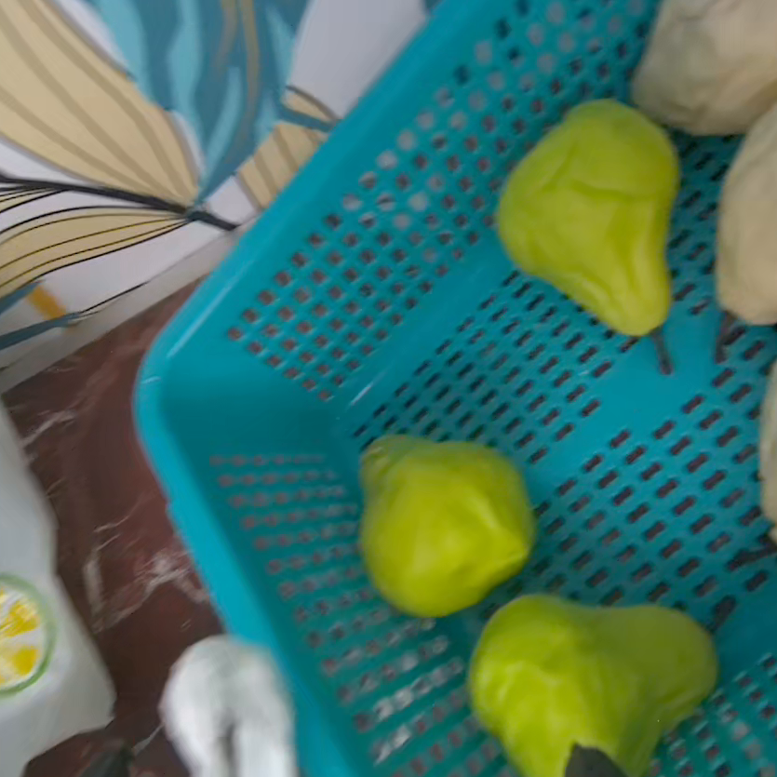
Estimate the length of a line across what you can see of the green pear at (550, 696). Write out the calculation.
Physical size ≈ 8.0 cm
Edges: (470, 689), (694, 709)
Apparent size = √((694 − 470)² + (709 − 689)²) = 225 px
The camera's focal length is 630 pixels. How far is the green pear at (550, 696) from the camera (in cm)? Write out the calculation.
Distance from the camera = focal length × physical size ÷ apparent size = 630 × 8.0 ÷ 225 = 22.4 cm
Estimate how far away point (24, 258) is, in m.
0.427
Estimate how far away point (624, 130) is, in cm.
24.0
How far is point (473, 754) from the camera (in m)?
0.235
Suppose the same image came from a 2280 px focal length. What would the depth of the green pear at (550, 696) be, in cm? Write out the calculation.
Distance from the camera = focal length × physical size ÷ apparent size = 2280 × 8.0 ÷ 225 = 81.1 cm
